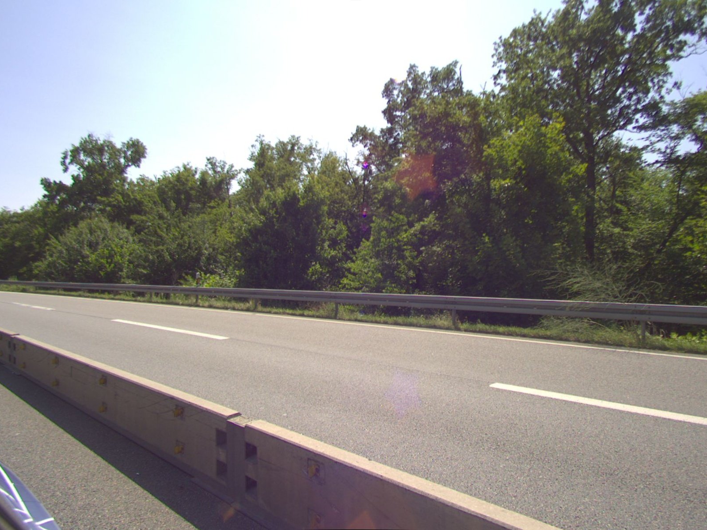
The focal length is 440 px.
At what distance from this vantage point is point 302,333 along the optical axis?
33.7 ft

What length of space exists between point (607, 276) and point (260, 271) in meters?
14.9

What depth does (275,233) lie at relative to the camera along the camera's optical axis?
20614 mm

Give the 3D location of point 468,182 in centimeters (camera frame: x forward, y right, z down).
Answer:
(1992, 523, -363)

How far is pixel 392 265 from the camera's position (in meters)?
18.6

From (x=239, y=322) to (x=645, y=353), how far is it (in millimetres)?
9804

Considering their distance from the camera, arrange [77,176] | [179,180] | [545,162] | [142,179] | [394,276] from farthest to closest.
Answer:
[77,176]
[142,179]
[179,180]
[394,276]
[545,162]

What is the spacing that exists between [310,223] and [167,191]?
27.2m

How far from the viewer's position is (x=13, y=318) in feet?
48.4

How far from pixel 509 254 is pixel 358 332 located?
7071mm

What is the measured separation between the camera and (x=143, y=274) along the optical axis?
1075 inches

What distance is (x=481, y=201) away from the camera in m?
16.2

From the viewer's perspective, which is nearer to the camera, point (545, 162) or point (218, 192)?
point (545, 162)

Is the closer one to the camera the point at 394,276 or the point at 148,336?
the point at 148,336

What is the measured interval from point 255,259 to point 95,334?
10.4 metres

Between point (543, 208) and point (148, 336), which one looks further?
point (543, 208)

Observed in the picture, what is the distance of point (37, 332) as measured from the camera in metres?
11.1

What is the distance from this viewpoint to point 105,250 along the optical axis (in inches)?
1310

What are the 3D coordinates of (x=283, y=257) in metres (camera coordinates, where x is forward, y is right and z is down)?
(20.12, -3.15, -0.35)

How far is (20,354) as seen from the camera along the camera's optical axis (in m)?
6.31

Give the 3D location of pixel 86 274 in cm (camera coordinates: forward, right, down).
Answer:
(3156, -1896, 66)

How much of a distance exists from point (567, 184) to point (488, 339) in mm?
8482

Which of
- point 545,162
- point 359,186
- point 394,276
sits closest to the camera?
point 545,162
